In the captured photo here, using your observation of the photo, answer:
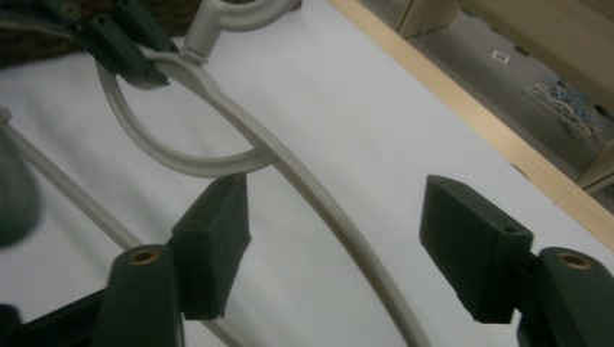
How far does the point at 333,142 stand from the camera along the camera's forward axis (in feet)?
1.064

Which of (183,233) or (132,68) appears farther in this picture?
(132,68)

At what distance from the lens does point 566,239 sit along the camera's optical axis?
0.325m

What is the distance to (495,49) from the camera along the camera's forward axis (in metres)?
1.949

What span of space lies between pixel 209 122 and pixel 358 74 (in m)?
0.201

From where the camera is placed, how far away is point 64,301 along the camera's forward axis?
0.197 metres

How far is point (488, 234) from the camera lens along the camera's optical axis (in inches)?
2.82

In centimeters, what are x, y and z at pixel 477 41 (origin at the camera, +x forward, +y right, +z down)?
(195.4, 106.7, -82.7)

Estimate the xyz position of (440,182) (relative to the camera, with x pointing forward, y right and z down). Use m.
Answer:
(0.095, 0.041, 0.003)

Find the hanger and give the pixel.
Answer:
(326, 210)

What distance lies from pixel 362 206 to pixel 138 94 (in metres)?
0.238

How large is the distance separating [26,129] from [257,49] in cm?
23.9

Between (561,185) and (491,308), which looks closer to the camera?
(491,308)

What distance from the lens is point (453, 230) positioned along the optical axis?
85 mm

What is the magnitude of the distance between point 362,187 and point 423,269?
0.294 ft

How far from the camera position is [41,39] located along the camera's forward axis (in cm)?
28.4

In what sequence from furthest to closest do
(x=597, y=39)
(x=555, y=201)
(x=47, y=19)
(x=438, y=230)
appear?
1. (x=597, y=39)
2. (x=555, y=201)
3. (x=47, y=19)
4. (x=438, y=230)

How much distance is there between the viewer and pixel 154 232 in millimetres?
234
